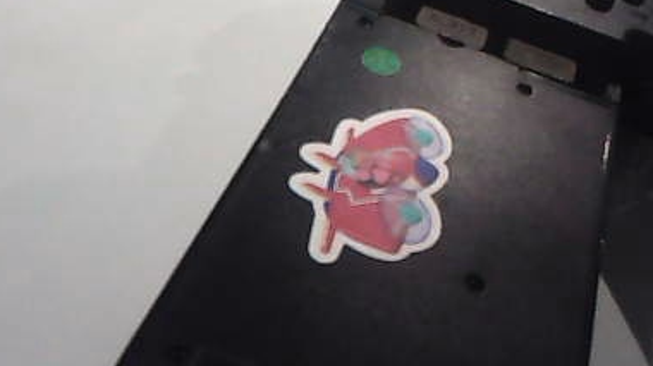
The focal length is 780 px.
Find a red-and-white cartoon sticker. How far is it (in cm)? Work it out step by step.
Location: (373, 179)
Edges: (291, 187), (444, 183)
Apparent size = sqrt((444 - 291)^2 + (187 - 183)^2) = 153 px
Actual size ≈ 3.5 cm
Depth = focal length * actual size / apparent size = 780 * 3.5 / 153 = 17.8 cm
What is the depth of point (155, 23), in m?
0.224
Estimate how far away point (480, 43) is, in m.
0.211
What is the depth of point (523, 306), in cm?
15.7
